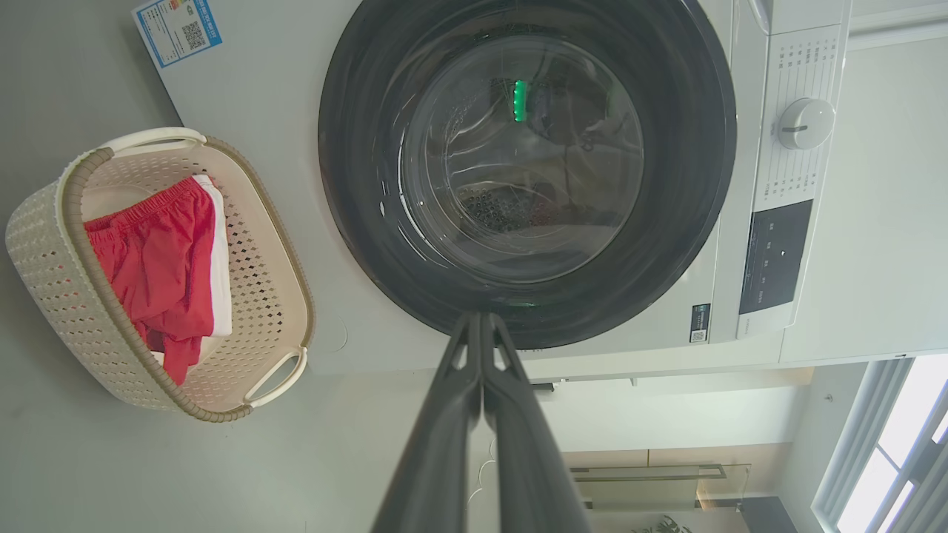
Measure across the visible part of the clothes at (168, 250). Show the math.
Actual size ≈ 16.4 cm
Opposite edges: (146, 198), (207, 337)
Size in the image = √((207 − 146)² + (337 − 198)²) = 152 px
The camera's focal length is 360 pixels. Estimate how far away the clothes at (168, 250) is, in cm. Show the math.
Depth = focal length × actual size ÷ size in the image = 360 × 16.4 ÷ 152 = 38.8 cm
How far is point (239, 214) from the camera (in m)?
0.451
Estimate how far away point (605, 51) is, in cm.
36.8
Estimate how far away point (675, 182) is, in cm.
38.8
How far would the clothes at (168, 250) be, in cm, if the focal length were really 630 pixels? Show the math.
Depth = focal length × actual size ÷ size in the image = 630 × 16.4 ÷ 152 = 68.0 cm
